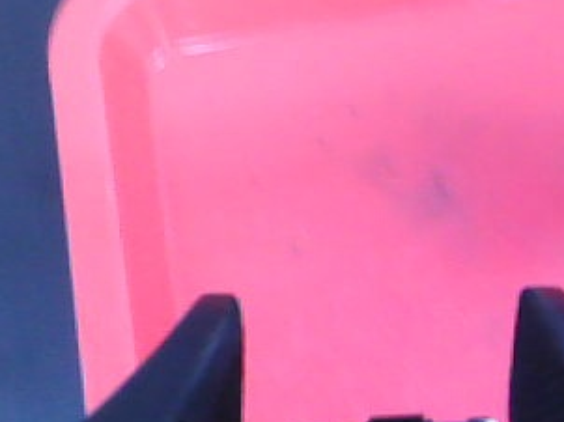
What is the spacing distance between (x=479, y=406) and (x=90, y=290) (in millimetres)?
122

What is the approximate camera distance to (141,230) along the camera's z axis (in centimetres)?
29.0

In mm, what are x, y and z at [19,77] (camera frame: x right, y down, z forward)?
(-87, -45, 319)

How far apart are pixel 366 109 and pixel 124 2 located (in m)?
0.086

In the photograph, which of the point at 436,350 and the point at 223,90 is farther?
the point at 223,90

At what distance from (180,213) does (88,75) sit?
0.053 meters

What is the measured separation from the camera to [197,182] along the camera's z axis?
0.308m

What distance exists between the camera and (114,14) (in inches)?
11.43

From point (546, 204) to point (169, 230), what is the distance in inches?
4.89

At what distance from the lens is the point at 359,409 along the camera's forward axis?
290mm

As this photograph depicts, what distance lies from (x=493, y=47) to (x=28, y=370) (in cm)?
18.4

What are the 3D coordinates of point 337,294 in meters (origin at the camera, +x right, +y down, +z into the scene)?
(0.018, 0.027, 0.298)

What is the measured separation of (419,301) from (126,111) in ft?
0.366

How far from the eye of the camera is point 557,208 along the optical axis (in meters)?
0.302

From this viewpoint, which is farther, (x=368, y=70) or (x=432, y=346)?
(x=368, y=70)

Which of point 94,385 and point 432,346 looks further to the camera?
point 432,346

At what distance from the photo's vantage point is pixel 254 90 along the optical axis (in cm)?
31.4

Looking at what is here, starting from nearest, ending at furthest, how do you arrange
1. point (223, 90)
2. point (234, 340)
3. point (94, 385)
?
1. point (234, 340)
2. point (94, 385)
3. point (223, 90)

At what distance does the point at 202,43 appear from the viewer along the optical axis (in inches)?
12.37

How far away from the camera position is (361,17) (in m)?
0.315

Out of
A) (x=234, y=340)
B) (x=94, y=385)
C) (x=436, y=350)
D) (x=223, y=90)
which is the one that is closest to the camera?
(x=234, y=340)

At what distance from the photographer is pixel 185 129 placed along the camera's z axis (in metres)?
0.312

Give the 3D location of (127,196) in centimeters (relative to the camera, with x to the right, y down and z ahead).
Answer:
(-4.6, -0.5, 28.6)
